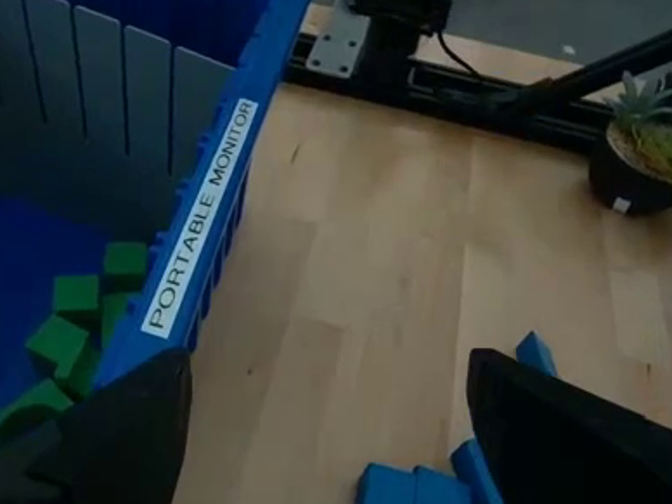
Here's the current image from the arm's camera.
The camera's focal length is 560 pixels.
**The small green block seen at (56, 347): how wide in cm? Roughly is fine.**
4

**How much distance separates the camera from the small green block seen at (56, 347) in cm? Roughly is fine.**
36

